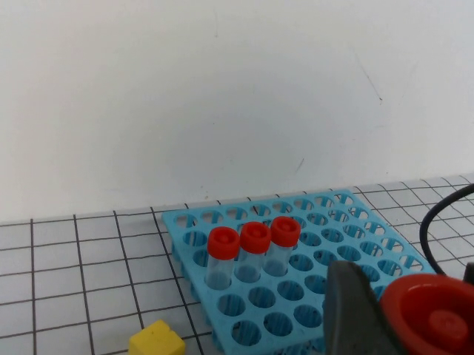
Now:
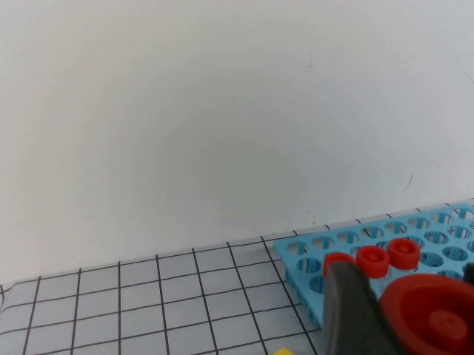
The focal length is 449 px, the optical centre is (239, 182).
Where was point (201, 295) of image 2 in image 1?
[78, 264]
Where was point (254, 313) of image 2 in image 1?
[134, 284]
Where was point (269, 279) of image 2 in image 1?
[154, 251]
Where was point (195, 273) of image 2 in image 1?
[74, 241]
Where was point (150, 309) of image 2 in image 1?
[18, 277]
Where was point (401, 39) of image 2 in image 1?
[305, 23]
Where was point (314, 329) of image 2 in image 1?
[193, 302]
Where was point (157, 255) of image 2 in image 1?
[32, 219]
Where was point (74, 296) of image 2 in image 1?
out of view
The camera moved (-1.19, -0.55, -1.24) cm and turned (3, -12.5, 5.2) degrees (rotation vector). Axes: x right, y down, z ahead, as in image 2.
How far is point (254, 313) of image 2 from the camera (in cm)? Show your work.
Same point in image 1: (134, 284)
Lens distortion: small
Without the rotation = (134, 284) rotated by (-3, 12.5, -5.2) degrees = (244, 311)
Shift in x = 244 - 254 = -10 px
Pixels from centre = 244 - 239 = 5 px
Depth = (focal length * move right - pixels from centre * move ahead) / shift = (449 * (-1.19) - 5 * (-1.24)) / (-10) = (-534.31 - (-6.2)) / (-10) = -528.11 / (-10) = 52.8 cm
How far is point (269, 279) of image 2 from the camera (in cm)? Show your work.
Same point in image 1: (154, 251)
Lens distortion: small
Without the rotation = (154, 251) rotated by (-3, 12.5, -5.2) degrees = (260, 277)
Shift in x = 260 - 269 = -9 px, too small to triangulate
Estimated depth ≈ 59.0 cm
